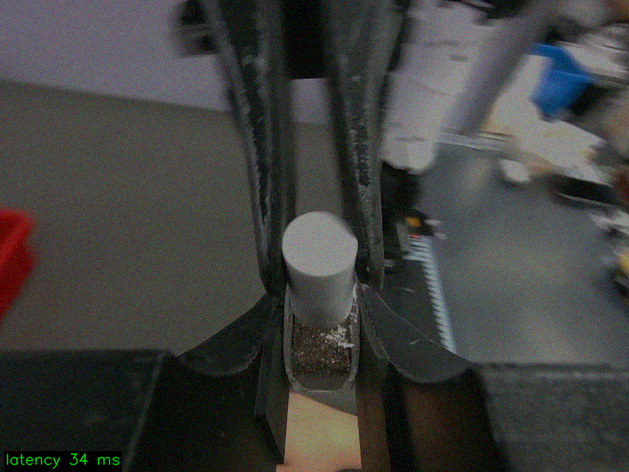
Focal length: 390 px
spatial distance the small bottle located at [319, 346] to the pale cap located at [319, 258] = 3.6 cm
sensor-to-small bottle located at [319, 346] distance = 10.6 cm
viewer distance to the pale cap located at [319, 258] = 8.1 cm
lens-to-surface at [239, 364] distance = 7.1 cm
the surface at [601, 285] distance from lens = 64.6 cm
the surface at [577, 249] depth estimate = 69.1 cm
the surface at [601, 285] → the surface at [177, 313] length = 68.0 cm
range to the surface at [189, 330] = 47.4 cm
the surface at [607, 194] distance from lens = 80.1 cm
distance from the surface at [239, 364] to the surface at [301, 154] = 67.6 cm
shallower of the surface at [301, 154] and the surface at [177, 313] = The surface at [177, 313]
